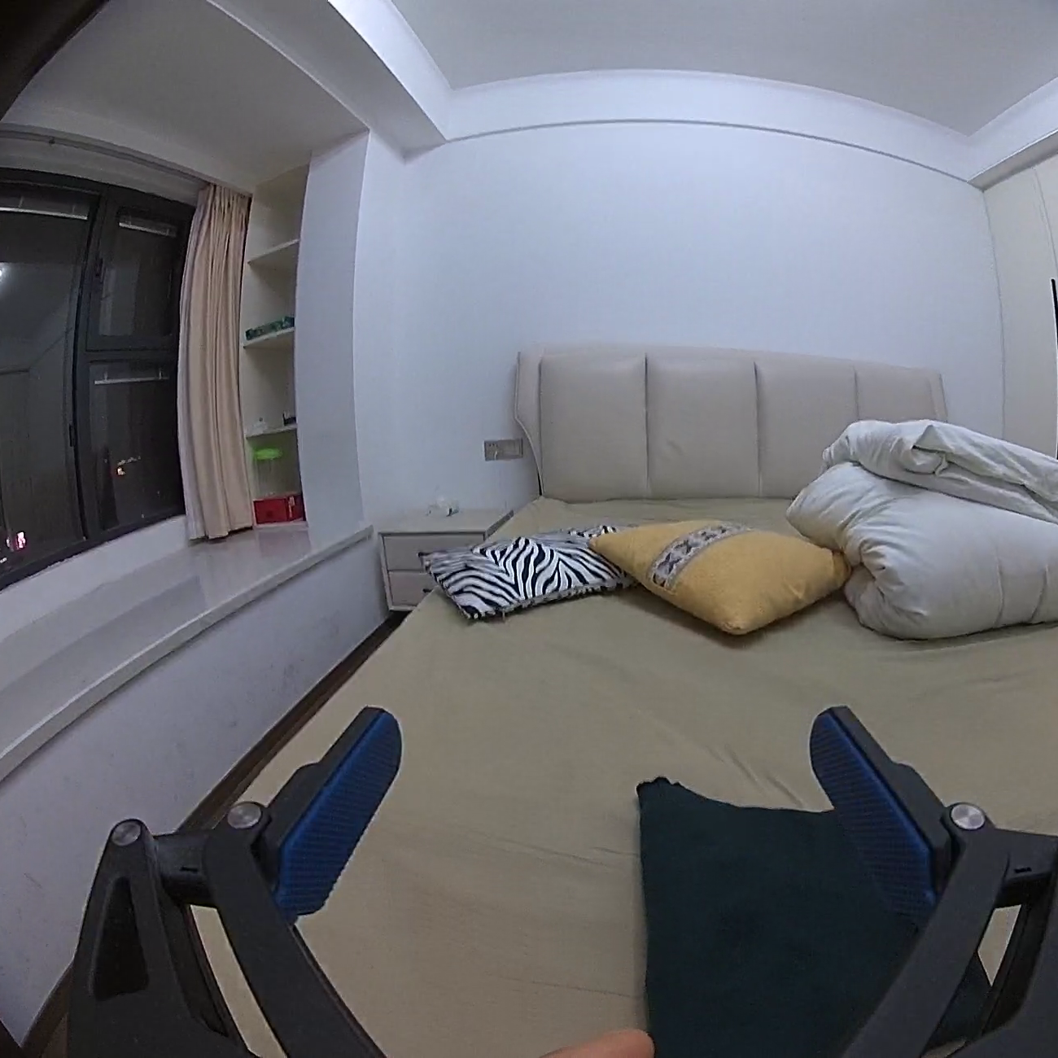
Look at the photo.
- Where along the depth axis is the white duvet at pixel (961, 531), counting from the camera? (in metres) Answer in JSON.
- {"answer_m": 0.644}
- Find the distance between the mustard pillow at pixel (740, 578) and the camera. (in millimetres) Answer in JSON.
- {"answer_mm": 769}
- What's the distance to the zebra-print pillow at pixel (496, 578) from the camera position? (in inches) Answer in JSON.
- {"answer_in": 33.4}
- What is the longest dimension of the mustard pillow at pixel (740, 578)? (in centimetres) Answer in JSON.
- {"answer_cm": 44.1}
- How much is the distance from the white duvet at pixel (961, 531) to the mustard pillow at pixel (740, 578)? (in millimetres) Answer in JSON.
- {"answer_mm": 387}
